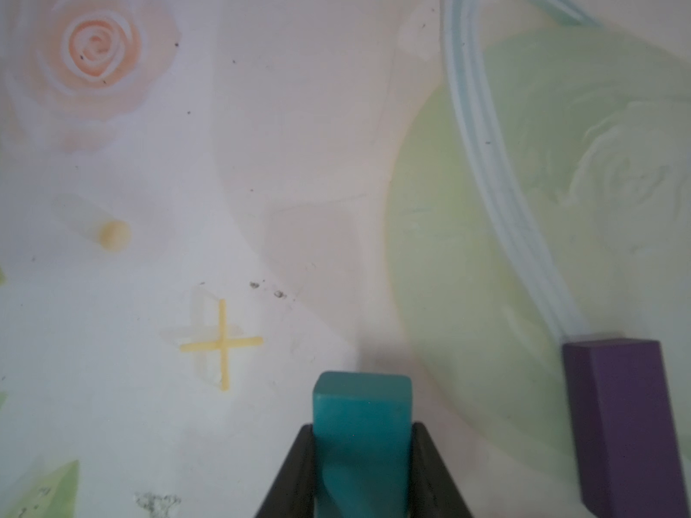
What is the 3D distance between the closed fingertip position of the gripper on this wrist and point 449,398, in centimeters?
4.3

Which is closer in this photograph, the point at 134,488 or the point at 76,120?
the point at 134,488

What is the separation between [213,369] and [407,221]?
0.099 meters

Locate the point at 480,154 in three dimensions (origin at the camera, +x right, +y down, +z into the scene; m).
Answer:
(0.062, -0.044, 0.131)

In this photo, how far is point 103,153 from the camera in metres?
0.135

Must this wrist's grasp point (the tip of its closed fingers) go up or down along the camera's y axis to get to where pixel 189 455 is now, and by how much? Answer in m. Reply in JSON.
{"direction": "down", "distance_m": 0.018}

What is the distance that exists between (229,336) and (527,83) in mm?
172

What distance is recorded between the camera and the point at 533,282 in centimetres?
12.1

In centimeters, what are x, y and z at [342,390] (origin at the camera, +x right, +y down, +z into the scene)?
(-0.1, 3.7, 8.5)

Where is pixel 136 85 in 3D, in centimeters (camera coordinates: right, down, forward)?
(-9.4, -7.3, 14.0)

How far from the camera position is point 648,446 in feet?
0.298

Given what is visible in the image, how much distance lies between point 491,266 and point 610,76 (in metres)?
0.107

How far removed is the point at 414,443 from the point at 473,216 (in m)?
0.089

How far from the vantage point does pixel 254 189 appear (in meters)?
0.131

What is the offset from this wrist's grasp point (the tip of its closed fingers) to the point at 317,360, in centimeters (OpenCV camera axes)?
(-1.7, -1.5, 2.6)

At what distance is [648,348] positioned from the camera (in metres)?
0.096

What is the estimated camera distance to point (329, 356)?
0.391 ft

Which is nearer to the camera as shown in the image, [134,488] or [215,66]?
[134,488]

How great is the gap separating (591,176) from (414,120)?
0.084 m

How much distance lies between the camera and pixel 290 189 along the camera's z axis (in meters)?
0.131

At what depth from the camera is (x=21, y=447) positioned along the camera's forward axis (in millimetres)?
117

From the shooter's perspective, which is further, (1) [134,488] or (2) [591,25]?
(2) [591,25]

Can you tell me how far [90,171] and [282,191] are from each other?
0.084 metres

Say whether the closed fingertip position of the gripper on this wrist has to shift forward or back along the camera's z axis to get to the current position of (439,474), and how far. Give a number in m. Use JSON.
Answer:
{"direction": "back", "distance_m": 0.025}

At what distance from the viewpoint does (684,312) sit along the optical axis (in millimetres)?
117
